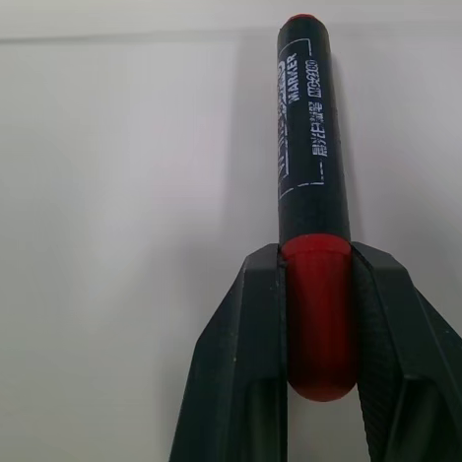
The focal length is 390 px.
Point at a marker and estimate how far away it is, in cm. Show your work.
Position in the image: (315, 249)
Opposite edges: (279, 209), (346, 205)
Size in pixels = sqrt((346 - 279)^2 + (209 - 205)^2) = 67 px
True size: about 1.6 cm
Distance = focal length * true size / size in pixels = 390 * 1.6 / 67 = 9.3 cm
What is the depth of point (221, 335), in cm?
6.5
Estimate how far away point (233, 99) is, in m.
0.142
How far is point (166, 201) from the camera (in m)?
0.119
